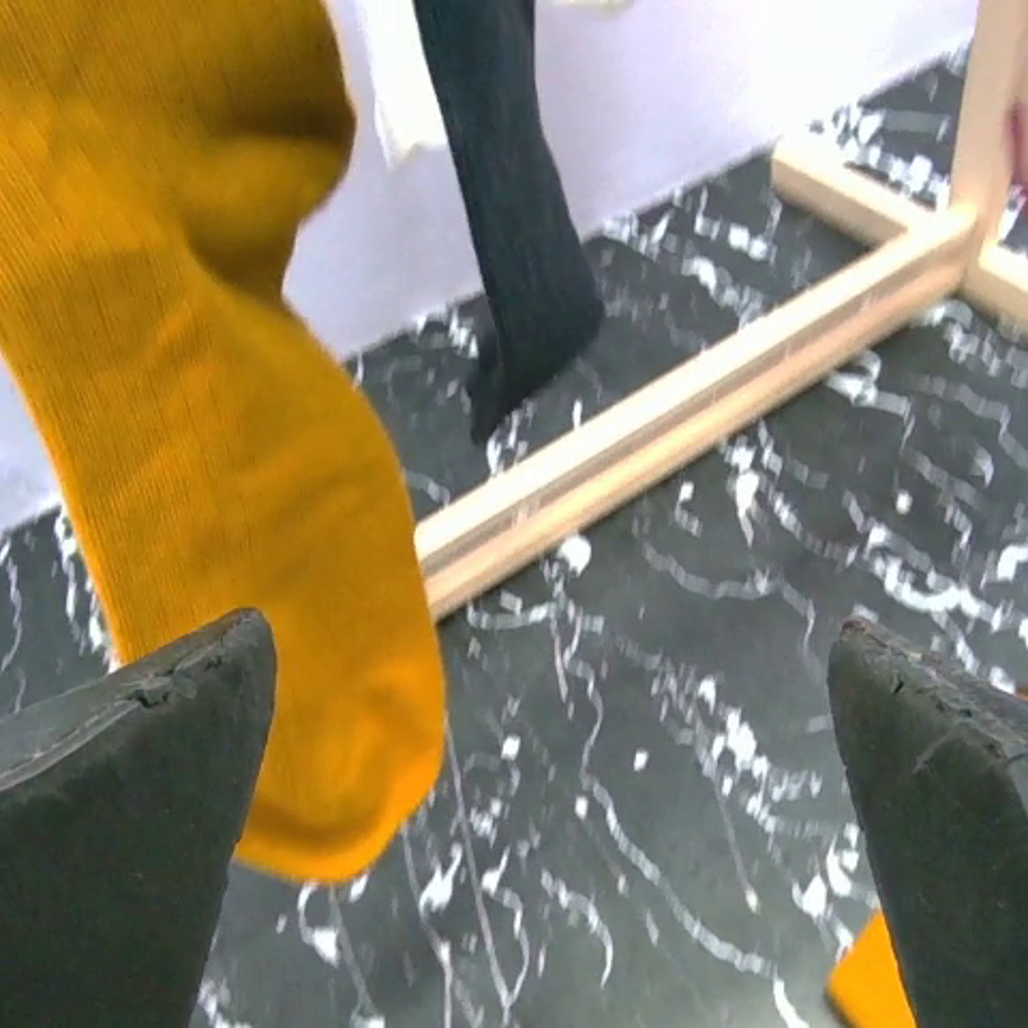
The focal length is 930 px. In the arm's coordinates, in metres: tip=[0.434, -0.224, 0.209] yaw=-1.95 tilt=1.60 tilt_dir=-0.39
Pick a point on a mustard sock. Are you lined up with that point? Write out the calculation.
Mustard sock: pixel (18, 123)
Going straight down, the gripper lands at: (656, 971)
Offset right in the image ≈ -0.072 m
Offset up in the image ≈ 0.056 m
Image right, in the arm's axes = (cos(yaw), sin(yaw)) = (cos(-1.95), sin(-1.95)) = (-0.370, -0.929)
Image up, in the arm's axes = (-sin(yaw), cos(yaw)) = (0.929, -0.370)
Move = offset right * image right + offset up * image up = -0.072 * (-0.370, -0.929) + 0.056 * (0.929, -0.370) = (0.079, 0.046) m
Goal = tip + move = (0.434, -0.224) + (0.079, 0.046) = (0.513, -0.178) m
Length of the move = sqrt(0.079^2 + 0.046^2) = 0.091 m
Lined up (within 0.02 m)? 0.091 >= 0.02, so no
